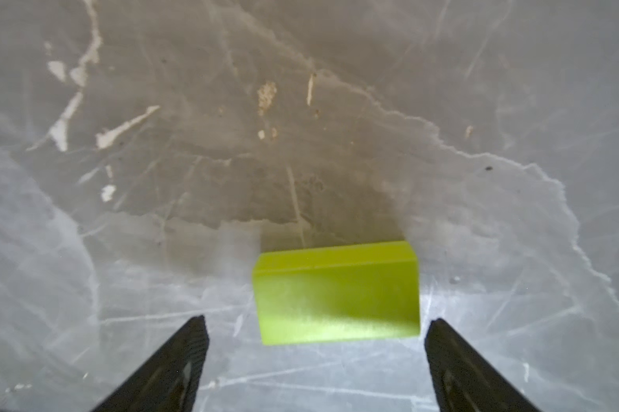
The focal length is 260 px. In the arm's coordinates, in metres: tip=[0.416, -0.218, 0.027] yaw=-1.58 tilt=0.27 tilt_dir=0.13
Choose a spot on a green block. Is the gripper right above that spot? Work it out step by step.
Green block: at (336, 294)
Where the gripper would land: (312, 324)
Error right in the image: about 0.009 m
Error up in the image: about 0.012 m
Image right, in the arm's axes = (cos(yaw), sin(yaw)) = (cos(-1.58), sin(-1.58)) = (-0.009, -1.000)
Image up, in the arm's axes = (-sin(yaw), cos(yaw)) = (1.000, -0.009)
Move = error right * image right + error up * image up = 0.009 * (-0.009, -1.000) + 0.012 * (1.000, -0.009) = (0.012, -0.009) m
Target = tip + move = (0.416, -0.218) + (0.012, -0.009) = (0.428, -0.227) m
Length of the move = sqrt(0.012^2 + (-0.009)^2) = 0.015 m
Lined up (within 0.02 m)? 0.015 < 0.02, so yes
